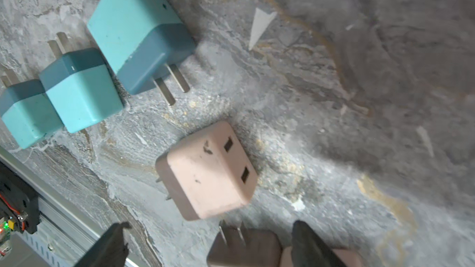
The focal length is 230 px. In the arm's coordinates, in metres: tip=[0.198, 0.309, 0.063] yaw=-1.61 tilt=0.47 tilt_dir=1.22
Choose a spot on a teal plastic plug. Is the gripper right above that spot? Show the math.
Teal plastic plug: at (138, 31)
Going straight down, the gripper lands at: (238, 195)
Offset right in the image ≈ -0.051 m
Offset up in the image ≈ 0.073 m
Image right, in the arm's axes = (cos(yaw), sin(yaw)) = (cos(-1.61), sin(-1.61)) = (-0.039, -0.999)
Image up, in the arm's axes = (-sin(yaw), cos(yaw)) = (0.999, -0.039)
Move = offset right · image right + offset up · image up = -0.051 · (-0.039, -0.999) + 0.073 · (0.999, -0.039) = (0.075, 0.048) m
Target = tip + move = (0.198, 0.309) + (0.075, 0.048) = (0.273, 0.357) m
Distance to move = √(0.075² + 0.048²) = 0.089 m
Lined up (within 0.02 m)? 0.089 ≥ 0.02, so no
